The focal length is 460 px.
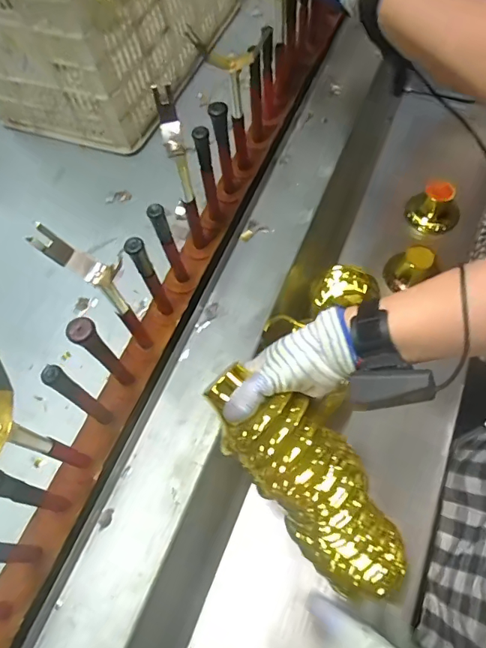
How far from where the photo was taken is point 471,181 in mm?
861

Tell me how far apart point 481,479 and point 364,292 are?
1.006ft

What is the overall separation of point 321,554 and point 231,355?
0.241 meters

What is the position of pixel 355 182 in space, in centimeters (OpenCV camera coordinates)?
(23.0, -28.8, 93.9)

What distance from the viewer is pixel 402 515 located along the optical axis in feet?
2.255

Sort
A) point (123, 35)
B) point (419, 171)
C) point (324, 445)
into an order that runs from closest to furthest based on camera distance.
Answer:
point (324, 445), point (123, 35), point (419, 171)

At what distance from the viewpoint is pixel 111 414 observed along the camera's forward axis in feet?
1.757

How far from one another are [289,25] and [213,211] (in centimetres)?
30.4

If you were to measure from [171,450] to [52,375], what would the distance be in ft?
0.590

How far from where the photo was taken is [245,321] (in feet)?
1.956

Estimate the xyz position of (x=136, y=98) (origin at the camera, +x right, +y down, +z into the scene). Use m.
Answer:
(-0.169, -0.356, 0.729)

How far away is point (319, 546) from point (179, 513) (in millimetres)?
151

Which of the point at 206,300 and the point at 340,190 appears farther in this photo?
the point at 340,190

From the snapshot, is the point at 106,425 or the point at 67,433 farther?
the point at 67,433

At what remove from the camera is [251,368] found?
19.06 inches

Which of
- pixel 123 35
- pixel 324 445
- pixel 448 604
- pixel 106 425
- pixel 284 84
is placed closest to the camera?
pixel 324 445

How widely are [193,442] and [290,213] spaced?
1.156ft

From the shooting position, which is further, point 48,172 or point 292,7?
point 48,172

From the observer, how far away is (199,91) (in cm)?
81.3

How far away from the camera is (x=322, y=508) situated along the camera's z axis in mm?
466

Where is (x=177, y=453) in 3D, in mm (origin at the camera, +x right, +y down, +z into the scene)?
(-75, 148, 529)

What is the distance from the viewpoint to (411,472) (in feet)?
2.275

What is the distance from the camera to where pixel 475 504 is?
0.645 meters
